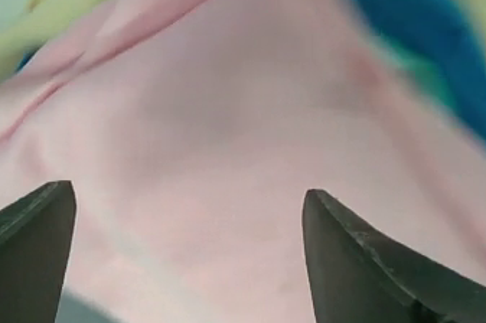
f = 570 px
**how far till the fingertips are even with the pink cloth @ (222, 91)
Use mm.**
Around 59 millimeters to go.

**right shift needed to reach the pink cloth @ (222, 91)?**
Yes

